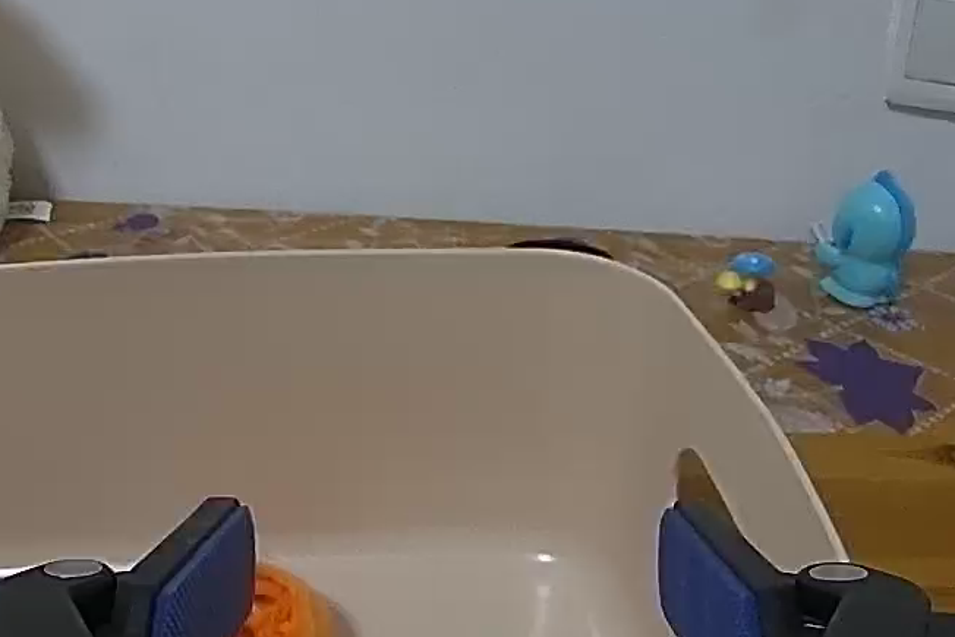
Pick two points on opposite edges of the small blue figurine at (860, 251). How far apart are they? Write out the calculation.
Actual size ≈ 7.2 cm
Endpoints: (847, 303), (883, 170)
Size in pixels = √((883 − 847)² + (303 − 170)²) = 138 px
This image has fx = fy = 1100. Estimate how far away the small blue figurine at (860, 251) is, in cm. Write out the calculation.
Depth = focal length × actual size / size in pixels = 1100 × 7.2 / 138 = 57.4 cm
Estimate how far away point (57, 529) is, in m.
0.35
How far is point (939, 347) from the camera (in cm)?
52.0
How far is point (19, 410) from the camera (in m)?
0.33
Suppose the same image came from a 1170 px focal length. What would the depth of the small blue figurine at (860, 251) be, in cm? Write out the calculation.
Depth = focal length × actual size / size in pixels = 1170 × 7.2 / 138 = 61.0 cm
